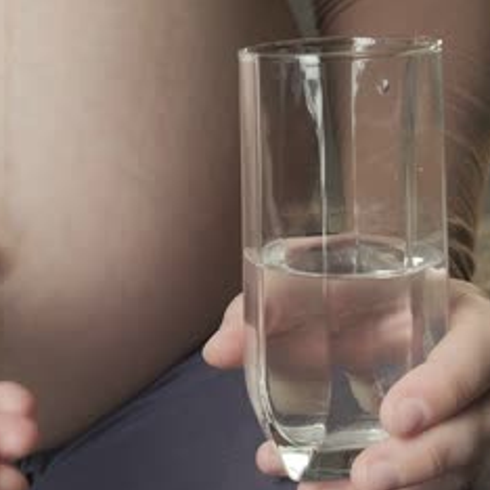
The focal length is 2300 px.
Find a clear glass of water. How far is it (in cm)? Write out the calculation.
Location: (340, 235)
Endpoints: (323, 478), (352, 38)
Size in the image = √((352 − 323)² + (478 − 38)²) = 441 px
Physical size ≈ 14.2 cm
Distance from the camera = focal length × physical size / size in the image = 2300 × 14.2 / 441 = 74.1 cm
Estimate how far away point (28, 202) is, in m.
0.880
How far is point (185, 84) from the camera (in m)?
0.903
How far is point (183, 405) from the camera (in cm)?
89.2
